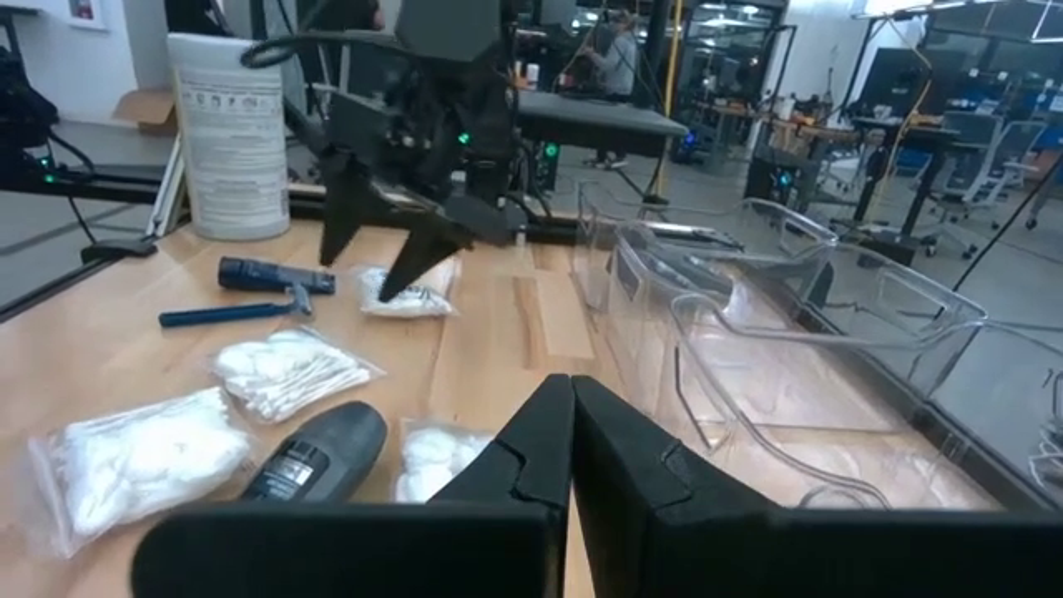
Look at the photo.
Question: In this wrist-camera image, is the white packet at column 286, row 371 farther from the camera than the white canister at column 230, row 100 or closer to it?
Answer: closer

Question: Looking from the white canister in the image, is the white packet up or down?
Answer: down

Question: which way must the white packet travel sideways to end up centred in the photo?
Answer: right

